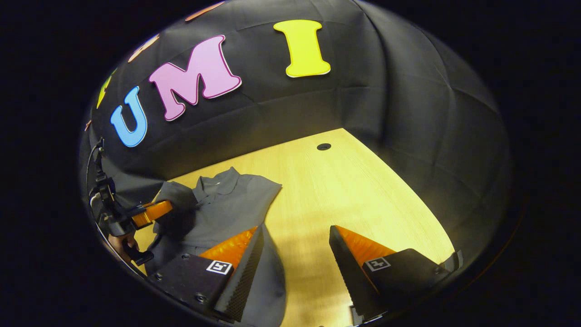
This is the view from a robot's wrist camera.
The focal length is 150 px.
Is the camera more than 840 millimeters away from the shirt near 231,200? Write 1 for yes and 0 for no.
0
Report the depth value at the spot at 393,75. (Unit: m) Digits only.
0.355
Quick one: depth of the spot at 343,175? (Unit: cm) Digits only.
37.4
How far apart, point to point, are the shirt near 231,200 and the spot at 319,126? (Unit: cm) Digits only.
48.1
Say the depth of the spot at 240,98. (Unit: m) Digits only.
0.441
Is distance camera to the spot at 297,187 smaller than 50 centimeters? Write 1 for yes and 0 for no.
1
